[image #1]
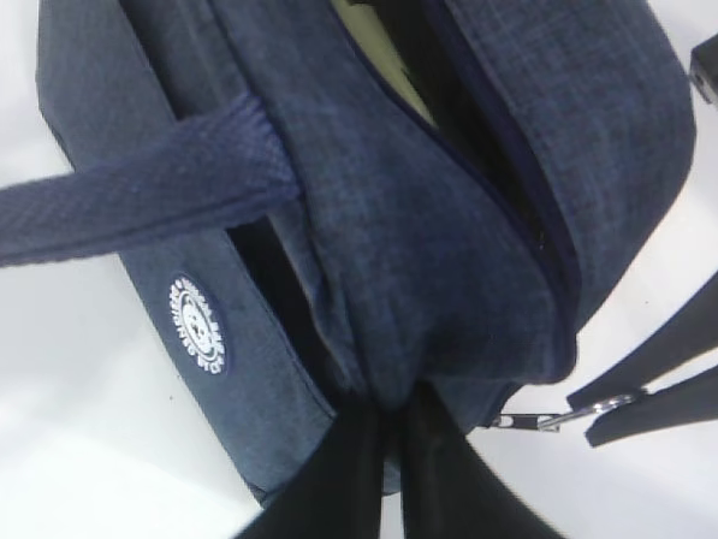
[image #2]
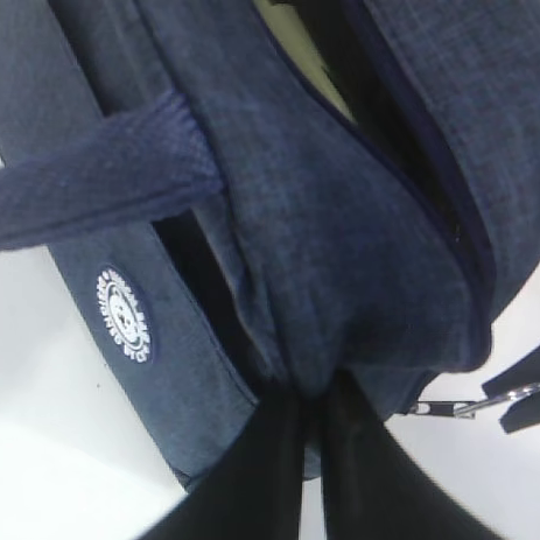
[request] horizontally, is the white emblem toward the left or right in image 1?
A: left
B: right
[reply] A: left
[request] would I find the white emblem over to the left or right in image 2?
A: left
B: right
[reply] A: left
